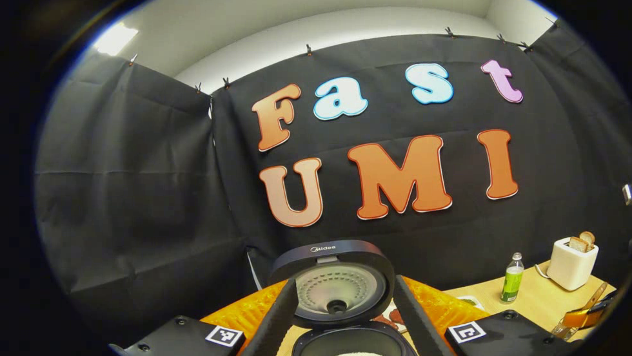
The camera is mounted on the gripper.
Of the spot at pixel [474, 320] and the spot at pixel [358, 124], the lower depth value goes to the spot at pixel [474, 320].
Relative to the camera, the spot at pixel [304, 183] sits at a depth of eight hundred sixty-two millimetres.
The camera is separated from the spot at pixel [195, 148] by nine hundred forty-four millimetres.
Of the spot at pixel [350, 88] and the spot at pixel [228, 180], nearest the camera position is the spot at pixel [350, 88].
